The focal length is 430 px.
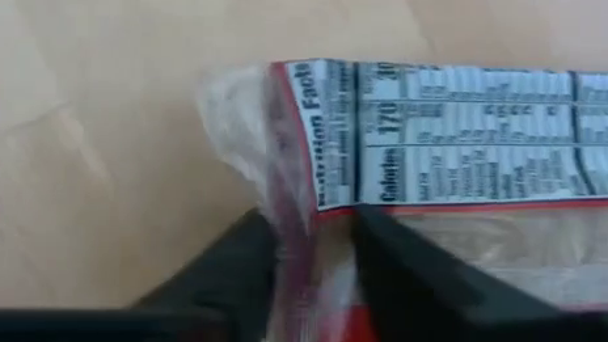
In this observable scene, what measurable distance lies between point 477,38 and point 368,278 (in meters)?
0.065

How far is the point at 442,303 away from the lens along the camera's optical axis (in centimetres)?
6.4

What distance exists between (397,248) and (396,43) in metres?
0.049

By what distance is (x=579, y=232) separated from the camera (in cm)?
10.6

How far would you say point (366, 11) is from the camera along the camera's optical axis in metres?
0.099

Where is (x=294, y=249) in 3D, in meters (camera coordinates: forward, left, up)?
(0.091, 0.002, -0.017)

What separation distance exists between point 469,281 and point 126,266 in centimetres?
6.4

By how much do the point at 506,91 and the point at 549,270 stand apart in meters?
0.043

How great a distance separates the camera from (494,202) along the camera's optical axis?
10.0cm

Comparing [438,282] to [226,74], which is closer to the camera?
[438,282]

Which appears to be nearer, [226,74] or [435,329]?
[435,329]

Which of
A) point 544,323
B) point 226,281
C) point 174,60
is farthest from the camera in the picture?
point 174,60

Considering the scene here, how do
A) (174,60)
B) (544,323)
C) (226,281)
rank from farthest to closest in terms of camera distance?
(174,60), (226,281), (544,323)

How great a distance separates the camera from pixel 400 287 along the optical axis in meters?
0.078

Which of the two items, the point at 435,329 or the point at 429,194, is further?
the point at 429,194

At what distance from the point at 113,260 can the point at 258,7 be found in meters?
0.063

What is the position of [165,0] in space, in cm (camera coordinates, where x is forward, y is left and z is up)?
(8.6, 2.9, 3.6)

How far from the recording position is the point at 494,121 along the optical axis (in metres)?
0.099

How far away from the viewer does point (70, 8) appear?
3.19 inches

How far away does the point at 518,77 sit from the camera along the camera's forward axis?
0.328ft

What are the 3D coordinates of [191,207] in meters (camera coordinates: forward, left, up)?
(0.087, 0.023, -0.008)

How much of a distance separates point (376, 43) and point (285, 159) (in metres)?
0.036

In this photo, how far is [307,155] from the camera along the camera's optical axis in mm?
89
